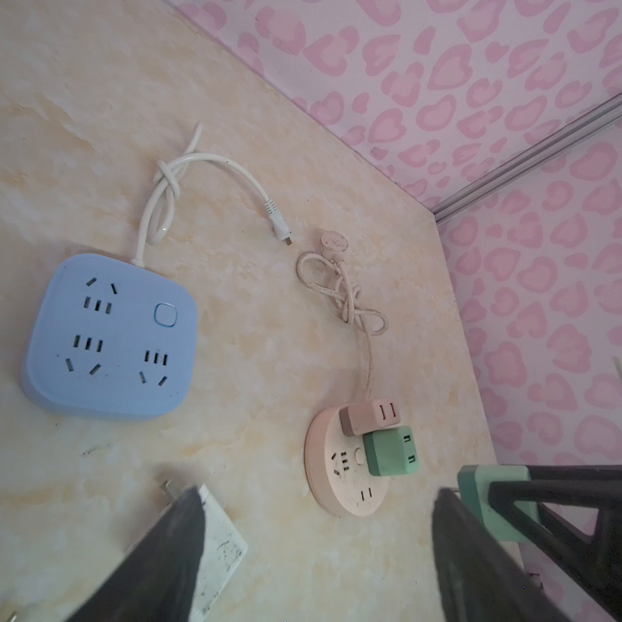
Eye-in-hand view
Before grasping the white plug near <218, 543>, what lateral and vertical alignment move is needed (mm)? A rough figure will do. 65 mm to the left, 146 mm down
Estimate depth: the white plug near <218, 543>. Measure in mm. A rough figure will do. approx. 232 mm
